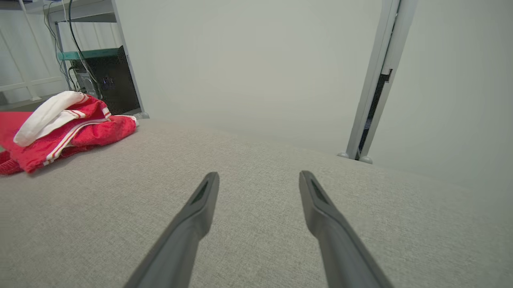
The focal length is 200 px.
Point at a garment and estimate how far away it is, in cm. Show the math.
Position in the image: (47, 134)
Opposite edges: (52, 97), (70, 155)
Apparent span = √((70 − 52)² + (155 − 97)²) = 61 px
Real span ≈ 11.4 cm
Distance = focal length × real span ÷ apparent span = 200 × 11.4 ÷ 61 = 37.4 cm
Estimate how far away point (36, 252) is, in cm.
19.9
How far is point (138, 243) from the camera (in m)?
0.206
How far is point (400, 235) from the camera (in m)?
0.216
